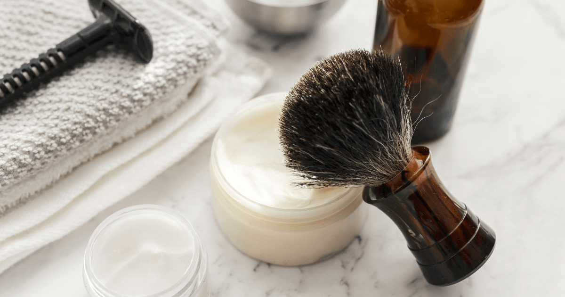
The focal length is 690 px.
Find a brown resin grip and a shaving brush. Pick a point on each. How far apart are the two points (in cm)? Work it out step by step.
Brown resin grip: at (434, 222), depth: about 27.7 cm
Shaving brush: at (379, 158), depth: about 26.3 cm
Gap in the image plane: about 3.5 cm
Depth gap = 27.7 - 26.3 = 1.4 cm
Straight-line distance = sqrt(gap in the image plane^2 + depth gap^2) = sqrt(3.5^2 + 1.4^2) = 3.8 cm
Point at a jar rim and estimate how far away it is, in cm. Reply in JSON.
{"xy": [243, 197], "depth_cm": 29.0}
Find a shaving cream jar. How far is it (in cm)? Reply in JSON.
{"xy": [274, 196], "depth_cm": 29.4}
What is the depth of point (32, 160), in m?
0.30
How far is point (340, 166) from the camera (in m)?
0.26
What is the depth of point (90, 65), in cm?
33.5
